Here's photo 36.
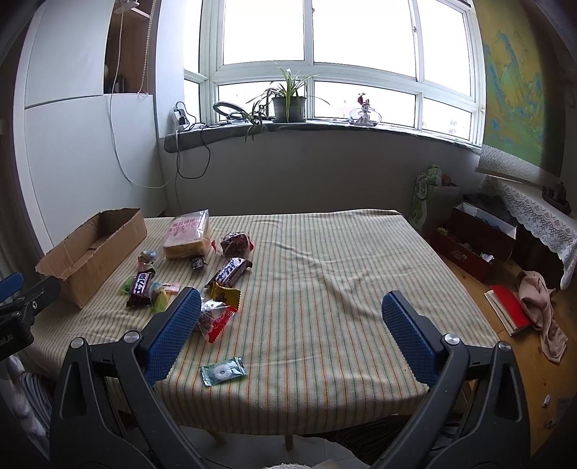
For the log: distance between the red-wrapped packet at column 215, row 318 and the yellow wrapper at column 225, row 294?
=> 4.2 cm
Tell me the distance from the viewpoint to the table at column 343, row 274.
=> 32.7 cm
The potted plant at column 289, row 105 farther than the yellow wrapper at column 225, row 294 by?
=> 47.8 cm
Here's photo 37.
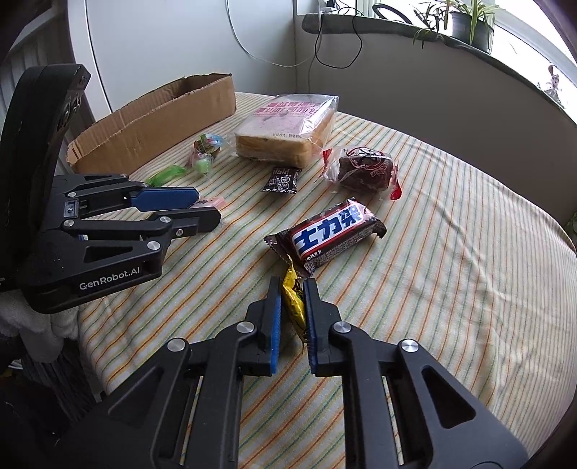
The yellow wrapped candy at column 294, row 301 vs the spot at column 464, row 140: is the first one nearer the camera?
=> yes
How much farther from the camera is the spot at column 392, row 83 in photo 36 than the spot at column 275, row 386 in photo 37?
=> 117.2 cm
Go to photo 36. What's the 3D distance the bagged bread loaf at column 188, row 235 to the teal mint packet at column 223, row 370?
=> 24.9 cm
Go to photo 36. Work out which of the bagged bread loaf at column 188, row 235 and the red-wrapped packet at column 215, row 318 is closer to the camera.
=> the red-wrapped packet
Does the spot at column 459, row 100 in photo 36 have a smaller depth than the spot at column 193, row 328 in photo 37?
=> no
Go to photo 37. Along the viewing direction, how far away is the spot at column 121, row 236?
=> 9.0 cm
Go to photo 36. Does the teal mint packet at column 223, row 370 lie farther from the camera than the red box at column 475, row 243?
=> no
